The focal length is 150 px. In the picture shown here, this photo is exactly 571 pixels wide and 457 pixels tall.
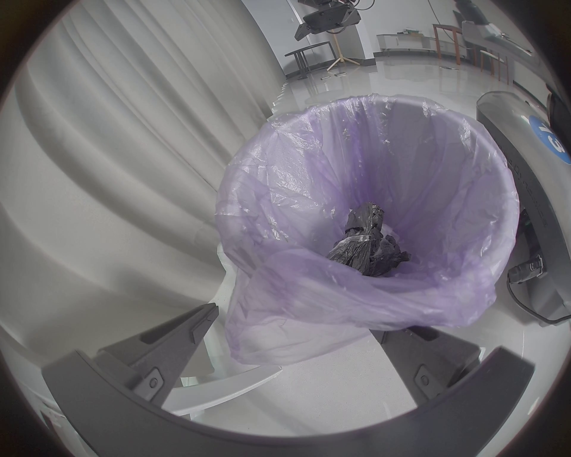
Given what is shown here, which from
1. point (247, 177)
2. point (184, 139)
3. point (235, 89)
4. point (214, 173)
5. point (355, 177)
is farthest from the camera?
point (235, 89)

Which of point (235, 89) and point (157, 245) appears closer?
point (157, 245)

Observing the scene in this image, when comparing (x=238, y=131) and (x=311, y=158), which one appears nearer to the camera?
(x=311, y=158)

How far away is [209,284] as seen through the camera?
33.5 cm

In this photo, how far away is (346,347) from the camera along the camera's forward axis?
212 millimetres

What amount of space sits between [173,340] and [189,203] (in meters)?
0.333

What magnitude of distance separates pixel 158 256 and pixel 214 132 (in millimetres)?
400

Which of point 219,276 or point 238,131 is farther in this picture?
point 238,131

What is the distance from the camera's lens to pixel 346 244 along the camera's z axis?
14.9 centimetres

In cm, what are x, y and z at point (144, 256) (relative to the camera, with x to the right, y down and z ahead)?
(-24.7, 4.8, 21.4)

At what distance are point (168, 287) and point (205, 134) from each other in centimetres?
44.1

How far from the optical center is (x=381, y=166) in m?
0.173

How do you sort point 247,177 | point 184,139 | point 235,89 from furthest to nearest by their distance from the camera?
point 235,89
point 184,139
point 247,177

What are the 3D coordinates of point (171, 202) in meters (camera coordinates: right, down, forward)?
(-0.250, -0.059, 0.298)

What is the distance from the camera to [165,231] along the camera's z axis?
0.279m

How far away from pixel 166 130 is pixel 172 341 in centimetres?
41.1

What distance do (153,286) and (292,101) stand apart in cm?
138.0

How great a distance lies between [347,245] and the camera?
0.148m

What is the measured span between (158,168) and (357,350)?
1.615 feet

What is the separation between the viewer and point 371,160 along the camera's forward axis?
0.179m

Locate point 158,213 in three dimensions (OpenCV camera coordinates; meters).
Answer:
(-0.271, -0.033, 0.277)

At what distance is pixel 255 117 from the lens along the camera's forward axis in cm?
69.5

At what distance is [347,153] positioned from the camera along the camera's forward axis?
0.189 m
